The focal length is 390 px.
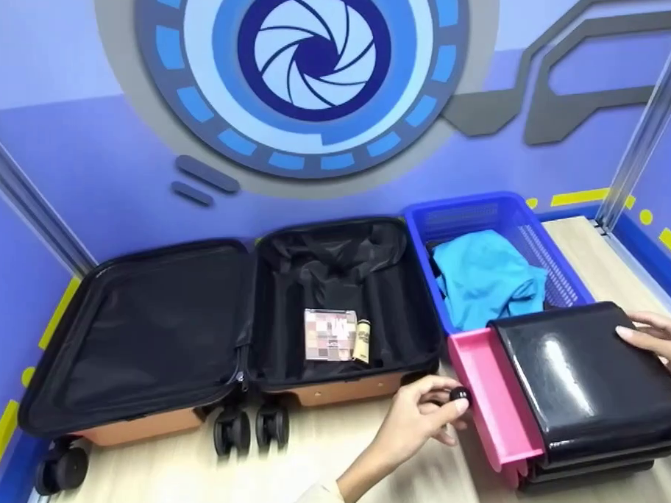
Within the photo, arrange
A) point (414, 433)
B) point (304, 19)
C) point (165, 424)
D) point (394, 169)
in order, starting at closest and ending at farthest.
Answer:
point (414, 433)
point (304, 19)
point (165, 424)
point (394, 169)

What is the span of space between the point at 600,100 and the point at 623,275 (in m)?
0.366

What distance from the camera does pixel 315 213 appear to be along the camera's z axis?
0.861 metres

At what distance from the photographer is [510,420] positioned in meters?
0.497

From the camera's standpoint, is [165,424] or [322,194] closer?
[165,424]

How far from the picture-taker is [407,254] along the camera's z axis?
32.23 inches

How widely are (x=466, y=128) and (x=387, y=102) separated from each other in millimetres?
174

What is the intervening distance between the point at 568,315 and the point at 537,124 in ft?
1.366

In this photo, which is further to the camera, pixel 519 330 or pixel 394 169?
pixel 394 169

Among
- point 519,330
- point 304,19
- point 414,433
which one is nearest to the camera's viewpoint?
point 414,433

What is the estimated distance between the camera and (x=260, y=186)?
2.638 feet

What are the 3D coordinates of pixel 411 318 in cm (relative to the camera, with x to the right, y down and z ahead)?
(14.5, 12.7, 73.2)

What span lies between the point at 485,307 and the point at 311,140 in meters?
0.445

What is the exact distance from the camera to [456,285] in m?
0.711

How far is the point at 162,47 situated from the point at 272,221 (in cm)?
37.2

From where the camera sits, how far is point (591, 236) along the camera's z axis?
86.4 centimetres

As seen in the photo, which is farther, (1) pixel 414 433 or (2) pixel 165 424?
(2) pixel 165 424

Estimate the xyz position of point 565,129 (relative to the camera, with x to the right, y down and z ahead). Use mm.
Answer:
(474, -251, 754)

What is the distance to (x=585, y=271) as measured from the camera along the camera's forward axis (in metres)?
0.803

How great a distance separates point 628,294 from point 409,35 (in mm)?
659

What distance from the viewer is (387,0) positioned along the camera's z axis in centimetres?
57.0

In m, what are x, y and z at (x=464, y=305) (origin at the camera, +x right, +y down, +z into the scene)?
(0.234, 0.098, 0.690)

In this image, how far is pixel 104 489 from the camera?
2.098 ft
